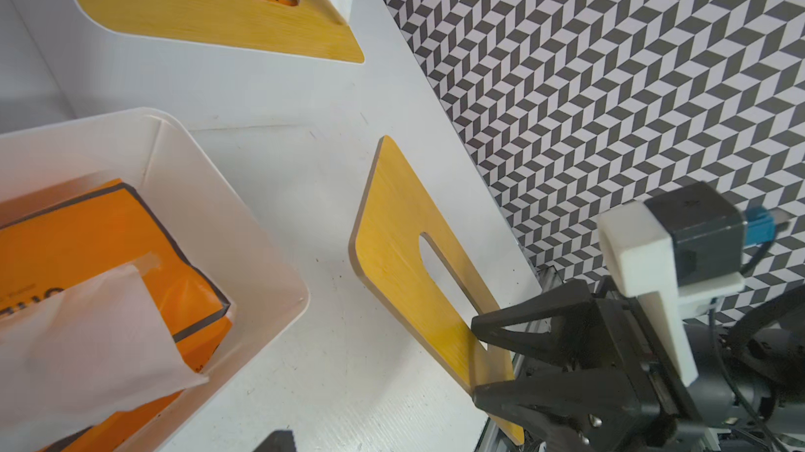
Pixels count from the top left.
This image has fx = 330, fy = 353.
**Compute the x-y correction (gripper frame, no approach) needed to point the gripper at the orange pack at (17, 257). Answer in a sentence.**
It's 0.162 m to the left and 0.024 m up in the gripper's frame.

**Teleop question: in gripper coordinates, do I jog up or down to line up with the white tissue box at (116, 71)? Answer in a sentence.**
The gripper should go up.

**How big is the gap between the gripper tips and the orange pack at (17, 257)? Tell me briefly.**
0.174 m.

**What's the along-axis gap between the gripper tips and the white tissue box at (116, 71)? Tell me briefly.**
0.155 m from the fingertips.

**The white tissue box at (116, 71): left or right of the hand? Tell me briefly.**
Left, as far as I can tell.

